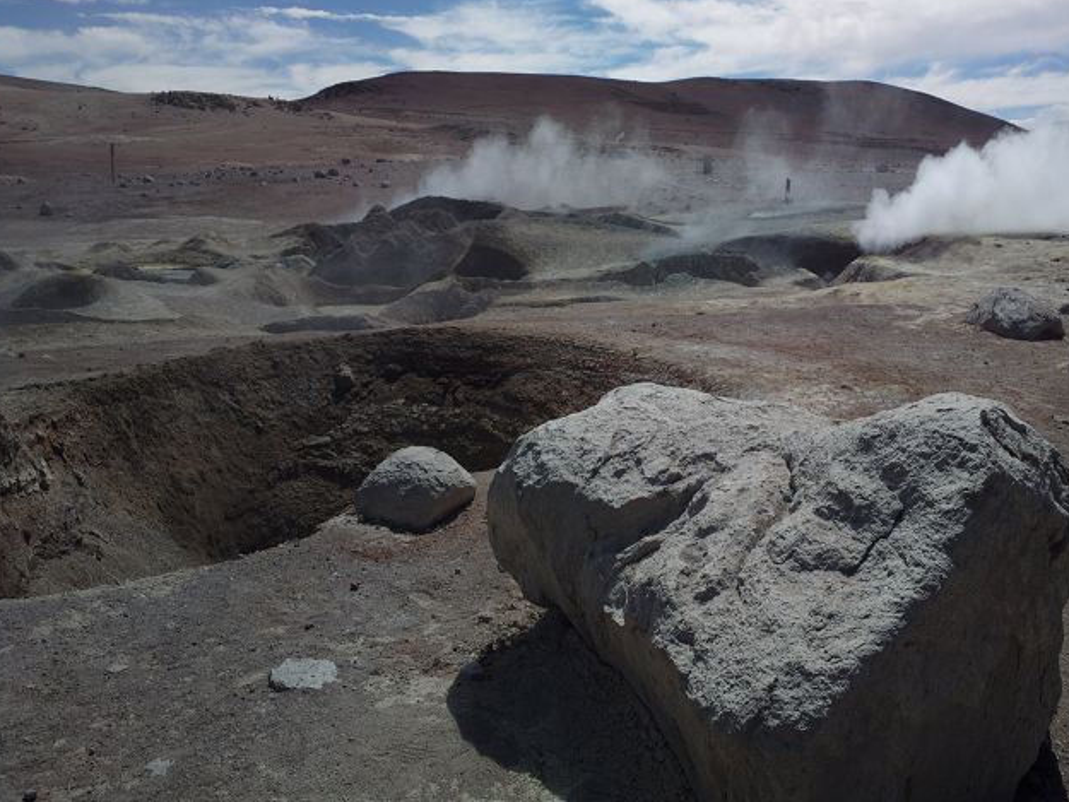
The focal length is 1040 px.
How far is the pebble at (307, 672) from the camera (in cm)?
431.6
